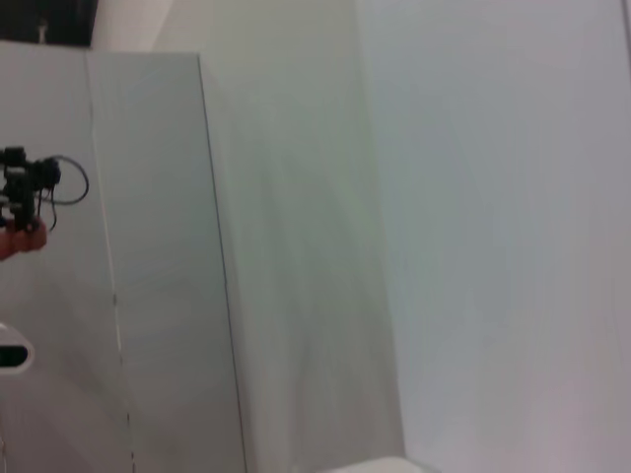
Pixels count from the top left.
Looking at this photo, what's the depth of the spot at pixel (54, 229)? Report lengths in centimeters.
203.5 centimeters.
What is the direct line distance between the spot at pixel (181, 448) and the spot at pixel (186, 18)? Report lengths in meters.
1.717 meters.
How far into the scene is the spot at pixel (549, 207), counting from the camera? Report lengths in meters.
0.589 meters.
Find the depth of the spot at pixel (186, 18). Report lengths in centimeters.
252.7 centimeters.
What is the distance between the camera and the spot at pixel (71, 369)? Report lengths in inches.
79.3 inches.
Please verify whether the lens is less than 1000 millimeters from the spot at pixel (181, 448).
No.
